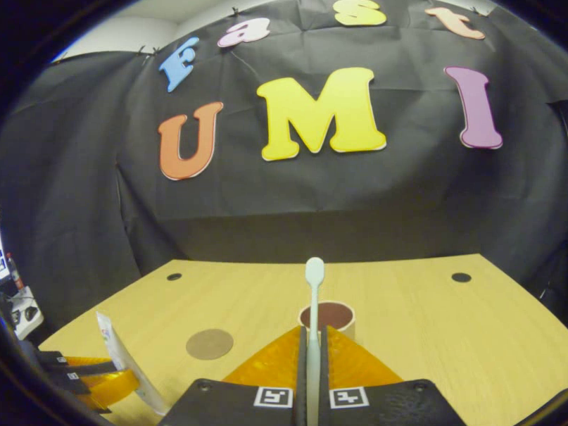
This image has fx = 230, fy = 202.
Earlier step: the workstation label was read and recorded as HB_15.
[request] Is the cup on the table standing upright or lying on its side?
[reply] The cup is standing upright.
[request] Guess how far the point at column 477, row 281 is from the lens.
[reply] approximately 35 cm
[request] Distance, the point at column 235, row 341 to the point at column 214, row 318?
[reply] approximately 10 cm
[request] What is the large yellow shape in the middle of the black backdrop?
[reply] It is a letter M.
[request] i need the depth for the point at column 366, row 185
[reply] approximately 55 cm
[request] How far is the point at column 158, row 95 to the coaster @ column 210, row 343?
[reply] approximately 105 cm
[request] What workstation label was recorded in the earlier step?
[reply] The recorded workstation label was HB_15.
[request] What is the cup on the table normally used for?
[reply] Holding drinks
